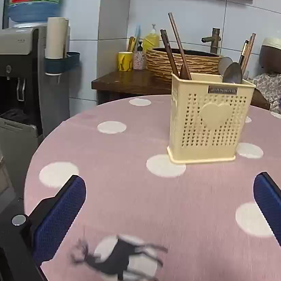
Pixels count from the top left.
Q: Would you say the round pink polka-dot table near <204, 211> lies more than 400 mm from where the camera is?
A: no
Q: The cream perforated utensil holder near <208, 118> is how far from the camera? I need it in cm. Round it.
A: 33 cm
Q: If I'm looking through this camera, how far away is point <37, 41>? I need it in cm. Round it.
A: 68 cm
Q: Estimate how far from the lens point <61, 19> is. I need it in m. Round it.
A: 0.66 m
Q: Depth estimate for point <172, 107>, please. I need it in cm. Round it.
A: 36 cm
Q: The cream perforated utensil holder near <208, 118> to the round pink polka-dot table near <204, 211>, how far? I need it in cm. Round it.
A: 15 cm
